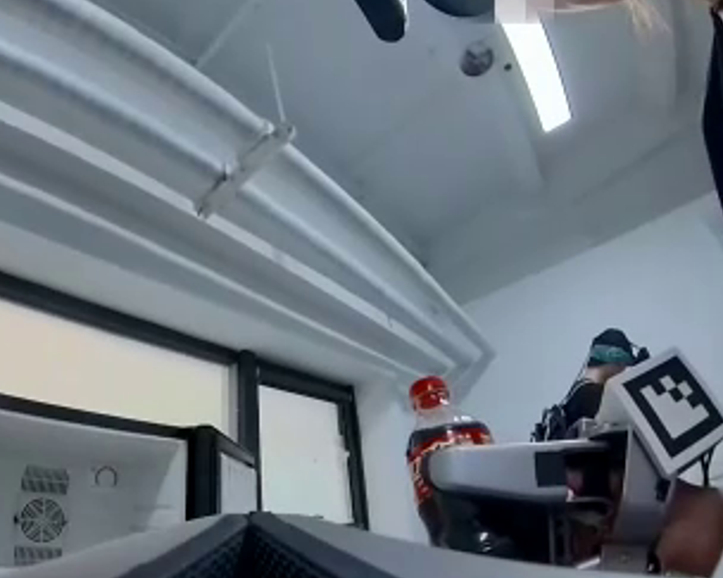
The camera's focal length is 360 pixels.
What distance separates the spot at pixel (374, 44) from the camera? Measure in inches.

76.6 inches.

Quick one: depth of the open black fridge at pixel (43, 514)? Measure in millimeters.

Estimated at 380 millimeters.

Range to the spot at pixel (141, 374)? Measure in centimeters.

It's about 116.2 centimeters away.

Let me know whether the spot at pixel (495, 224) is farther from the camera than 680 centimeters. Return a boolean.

false

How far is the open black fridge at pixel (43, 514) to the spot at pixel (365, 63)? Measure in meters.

roughly 2.459 meters

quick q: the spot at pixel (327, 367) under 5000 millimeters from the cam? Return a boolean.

true

